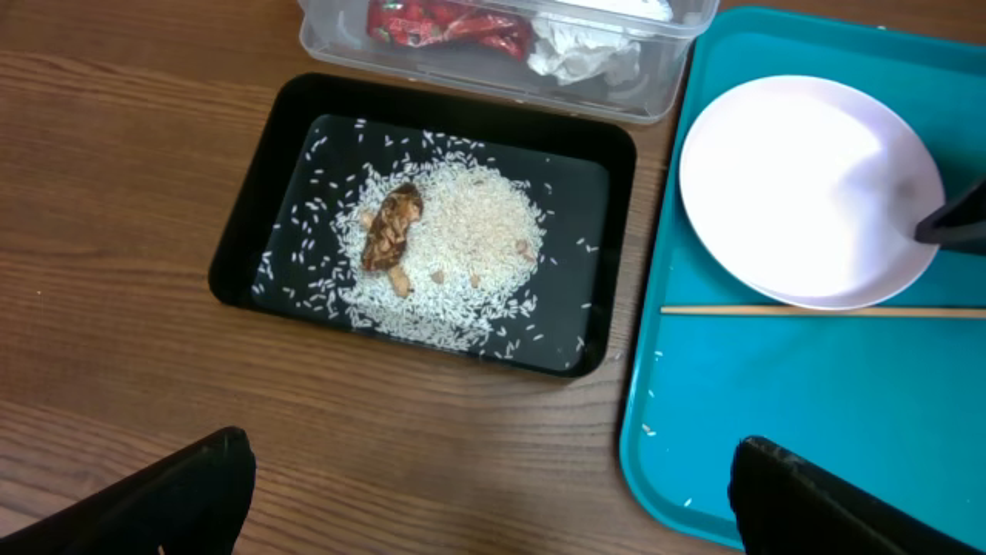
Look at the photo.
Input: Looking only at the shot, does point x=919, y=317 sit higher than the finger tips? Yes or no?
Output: yes
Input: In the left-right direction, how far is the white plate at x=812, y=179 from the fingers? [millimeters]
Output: right 241 mm
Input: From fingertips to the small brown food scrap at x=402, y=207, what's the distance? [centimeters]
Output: 29.3 cm
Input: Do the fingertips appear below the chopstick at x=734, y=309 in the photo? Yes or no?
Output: yes
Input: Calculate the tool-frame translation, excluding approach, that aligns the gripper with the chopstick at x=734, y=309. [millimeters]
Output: right 170 mm, down 103 mm
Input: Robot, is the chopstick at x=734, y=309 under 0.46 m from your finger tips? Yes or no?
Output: yes
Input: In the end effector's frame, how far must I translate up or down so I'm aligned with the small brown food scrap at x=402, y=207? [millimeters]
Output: down 42 mm
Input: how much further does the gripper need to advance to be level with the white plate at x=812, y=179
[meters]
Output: 0.301 m
